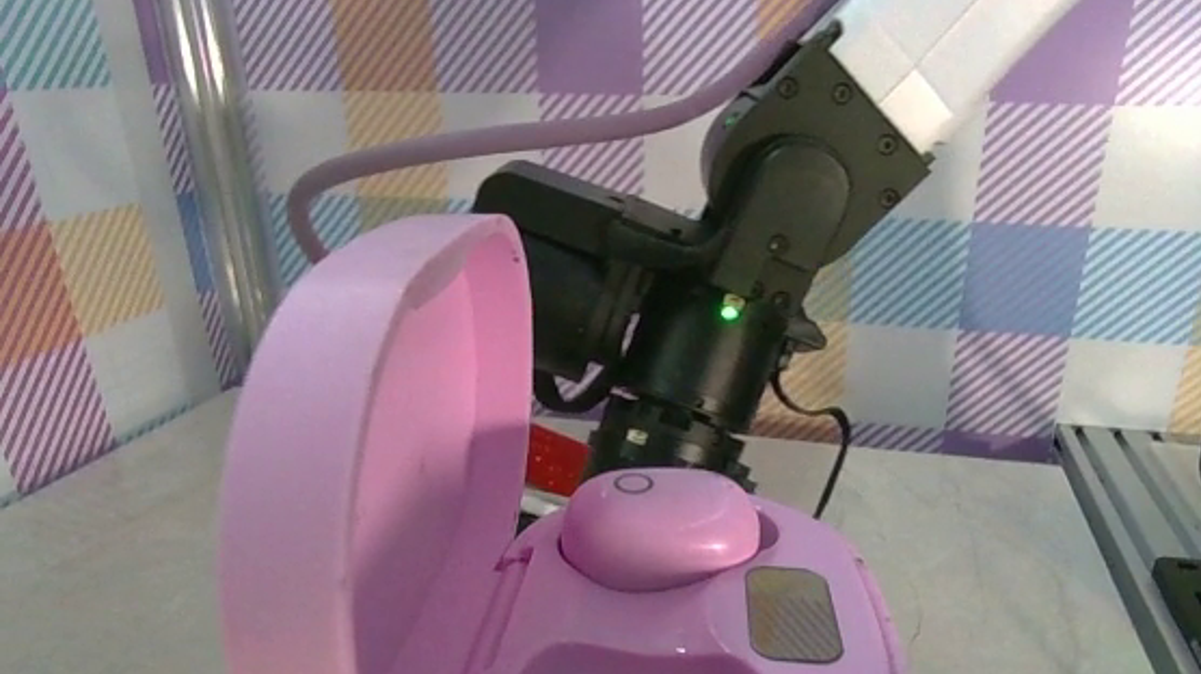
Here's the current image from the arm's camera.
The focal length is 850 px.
Express, in the camera's frame, the shift needed to bring the lilac earbud at (659, 528) to the location of the lid at (379, 506): left/right, up/down, forward/back. Use centimetres. Use signs: + is right and up and forward.
[-2.2, +0.3, -1.4]

Based on the photo, is the lilac earbud narrow enough to grip with fingers that open to 1 centimeter? Yes or no?
No

